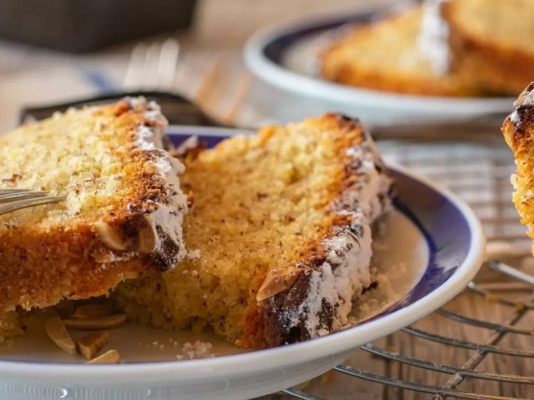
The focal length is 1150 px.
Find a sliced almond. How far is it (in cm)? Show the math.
Position in the image: (96, 323)
Edges: (65, 324), (125, 320)
Size in the image = √((125 - 65)² + (324 - 320)²) = 60 px
Real size ≈ 2.0 cm
Depth = focal length × real size / size in the image = 1150 × 2.0 / 60 = 38.3 cm
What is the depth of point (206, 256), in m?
0.391
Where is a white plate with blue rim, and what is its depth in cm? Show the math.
Position in the image: (371, 107)
Edges: (247, 42), (500, 123)
Size in the image = √((500 - 247)² + (123 - 42)²) = 266 px
Real size ≈ 15.1 cm
Depth = focal length × real size / size in the image = 1150 × 15.1 / 266 = 65.3 cm
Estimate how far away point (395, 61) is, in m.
0.701
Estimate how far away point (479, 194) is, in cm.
56.7
